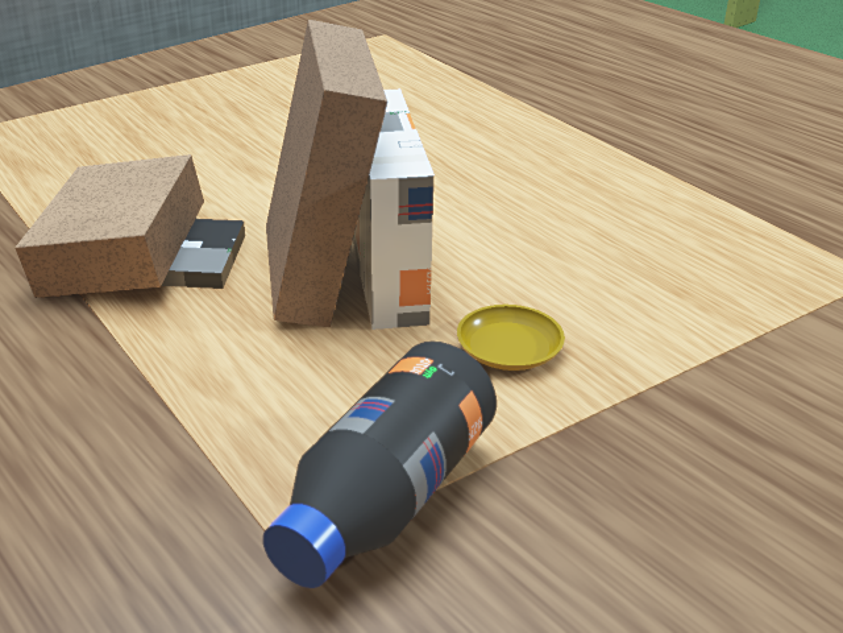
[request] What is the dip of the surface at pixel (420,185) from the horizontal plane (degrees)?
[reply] Approx. 90 degrees
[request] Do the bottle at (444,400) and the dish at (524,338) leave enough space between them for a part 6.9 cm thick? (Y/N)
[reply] N
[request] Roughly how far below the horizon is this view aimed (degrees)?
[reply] Approx. 34 degrees
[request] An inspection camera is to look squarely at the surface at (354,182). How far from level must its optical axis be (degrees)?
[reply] Approx. 0 degrees
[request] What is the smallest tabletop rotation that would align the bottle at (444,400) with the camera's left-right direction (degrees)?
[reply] Approx. 60 degrees
